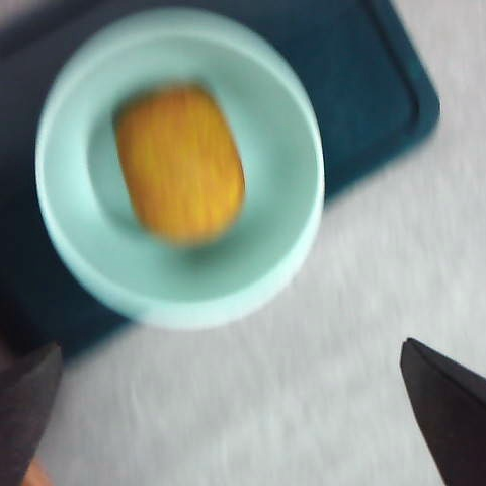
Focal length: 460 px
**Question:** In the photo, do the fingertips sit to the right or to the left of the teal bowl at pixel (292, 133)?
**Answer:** left

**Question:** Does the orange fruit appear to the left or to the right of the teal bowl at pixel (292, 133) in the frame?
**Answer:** left

